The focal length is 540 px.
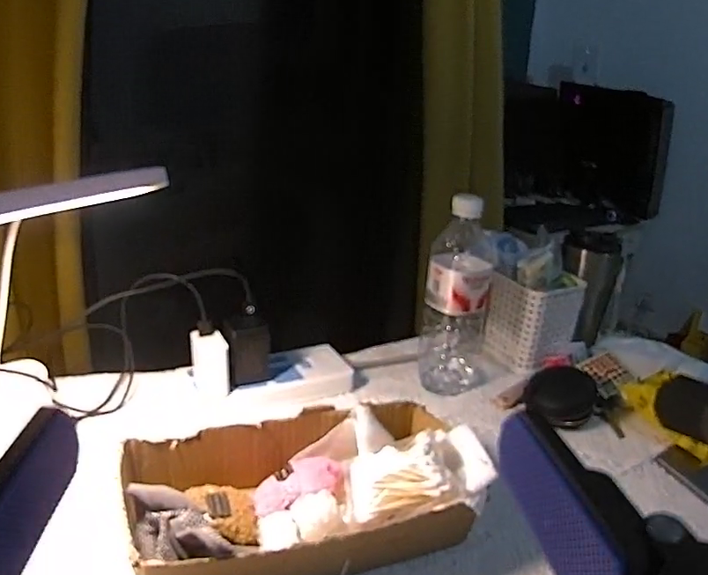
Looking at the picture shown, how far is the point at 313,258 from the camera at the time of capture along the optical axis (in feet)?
3.622

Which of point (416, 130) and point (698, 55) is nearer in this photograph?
point (416, 130)

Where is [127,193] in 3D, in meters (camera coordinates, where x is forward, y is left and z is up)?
(0.332, 0.150, 0.063)

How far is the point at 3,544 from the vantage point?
0.235 ft

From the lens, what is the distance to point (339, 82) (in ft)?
3.340

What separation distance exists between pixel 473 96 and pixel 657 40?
4.265 feet

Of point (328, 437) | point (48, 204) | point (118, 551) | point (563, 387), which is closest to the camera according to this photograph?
point (48, 204)

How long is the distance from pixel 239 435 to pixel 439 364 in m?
0.270

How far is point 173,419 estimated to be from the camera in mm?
521

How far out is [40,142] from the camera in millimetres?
538

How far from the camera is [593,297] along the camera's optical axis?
0.701 metres

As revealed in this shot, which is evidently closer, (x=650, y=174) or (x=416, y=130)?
(x=416, y=130)

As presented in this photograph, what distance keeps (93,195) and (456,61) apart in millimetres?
953

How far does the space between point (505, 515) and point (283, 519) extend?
8.21 inches

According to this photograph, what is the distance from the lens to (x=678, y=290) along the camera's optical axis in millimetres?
2011

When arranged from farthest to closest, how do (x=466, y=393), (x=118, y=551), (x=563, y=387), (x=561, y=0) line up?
(x=561, y=0)
(x=466, y=393)
(x=563, y=387)
(x=118, y=551)

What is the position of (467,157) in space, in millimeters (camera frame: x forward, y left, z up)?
(1165, -257, 287)

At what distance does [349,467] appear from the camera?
1.387 ft

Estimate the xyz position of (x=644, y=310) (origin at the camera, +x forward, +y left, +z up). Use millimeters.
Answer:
(2115, -1275, -108)

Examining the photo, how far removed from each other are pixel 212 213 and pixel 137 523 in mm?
656

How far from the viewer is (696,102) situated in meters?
1.754

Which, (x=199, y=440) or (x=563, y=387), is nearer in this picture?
(x=199, y=440)

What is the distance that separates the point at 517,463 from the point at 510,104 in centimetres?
176.5
